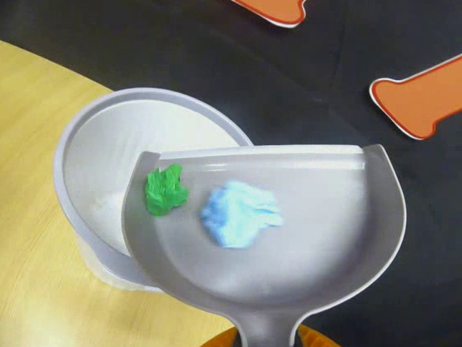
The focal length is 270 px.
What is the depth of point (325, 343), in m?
0.11
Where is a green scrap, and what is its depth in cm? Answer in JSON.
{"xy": [165, 189], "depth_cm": 16.5}
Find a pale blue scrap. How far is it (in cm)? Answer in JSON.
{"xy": [239, 213], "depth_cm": 16.4}
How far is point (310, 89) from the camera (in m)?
0.35
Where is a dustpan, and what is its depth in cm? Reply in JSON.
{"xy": [312, 245], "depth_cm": 16.4}
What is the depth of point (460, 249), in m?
0.48
